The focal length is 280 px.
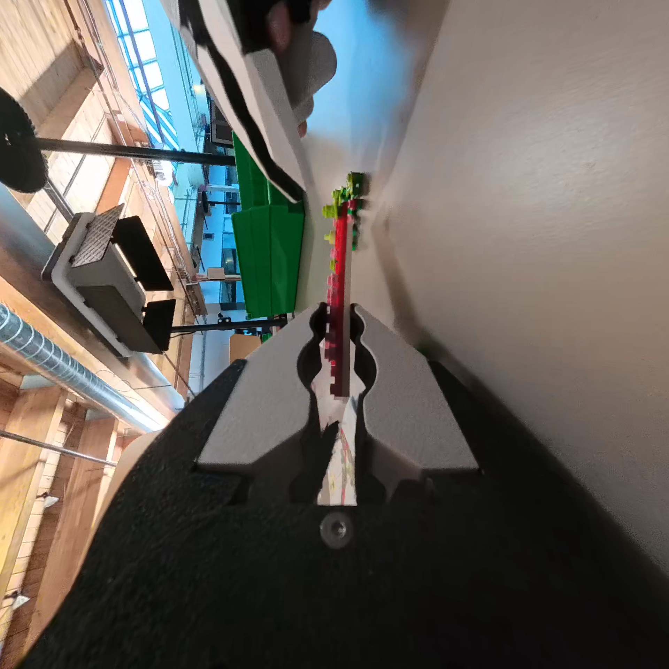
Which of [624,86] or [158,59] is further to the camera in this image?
[158,59]

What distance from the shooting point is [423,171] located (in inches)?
4.52

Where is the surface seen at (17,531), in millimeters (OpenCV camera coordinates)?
(-2812, 1750, 2493)

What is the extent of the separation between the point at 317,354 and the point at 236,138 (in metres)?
0.52

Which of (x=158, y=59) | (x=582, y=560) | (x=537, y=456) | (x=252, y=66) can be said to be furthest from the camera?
(x=158, y=59)

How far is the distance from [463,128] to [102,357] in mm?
4534

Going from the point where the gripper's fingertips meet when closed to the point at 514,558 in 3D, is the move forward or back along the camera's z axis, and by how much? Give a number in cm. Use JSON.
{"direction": "back", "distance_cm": 10.6}

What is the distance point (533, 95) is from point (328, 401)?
0.963 feet

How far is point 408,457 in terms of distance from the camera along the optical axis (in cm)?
6.5

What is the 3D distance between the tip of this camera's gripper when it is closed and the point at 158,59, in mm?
7287

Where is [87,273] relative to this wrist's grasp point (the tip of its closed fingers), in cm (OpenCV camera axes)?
(-49.6, -10.7, 41.1)

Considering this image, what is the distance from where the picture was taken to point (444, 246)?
0.340ft

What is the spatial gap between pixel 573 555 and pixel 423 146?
132 mm

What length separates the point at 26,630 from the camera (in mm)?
2935

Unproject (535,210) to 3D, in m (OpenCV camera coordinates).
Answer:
(0.049, -0.031, 0.069)

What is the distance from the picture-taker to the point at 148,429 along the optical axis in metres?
4.33

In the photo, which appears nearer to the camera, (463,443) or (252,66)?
(463,443)

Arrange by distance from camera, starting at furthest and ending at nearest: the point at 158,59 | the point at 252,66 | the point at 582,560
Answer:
the point at 158,59 → the point at 252,66 → the point at 582,560

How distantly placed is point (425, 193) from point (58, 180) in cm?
555.9

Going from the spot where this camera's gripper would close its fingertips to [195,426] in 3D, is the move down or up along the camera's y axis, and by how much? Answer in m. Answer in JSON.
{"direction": "down", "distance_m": 0.039}

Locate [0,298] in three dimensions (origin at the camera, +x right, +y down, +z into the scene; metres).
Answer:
(-2.737, -0.296, 2.303)

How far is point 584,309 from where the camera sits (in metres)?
0.06

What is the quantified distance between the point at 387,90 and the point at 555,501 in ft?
0.59

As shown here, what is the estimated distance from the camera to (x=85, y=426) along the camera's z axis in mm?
4012

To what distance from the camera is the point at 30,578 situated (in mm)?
3020

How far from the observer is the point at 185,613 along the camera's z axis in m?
0.04

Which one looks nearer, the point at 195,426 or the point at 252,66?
the point at 195,426
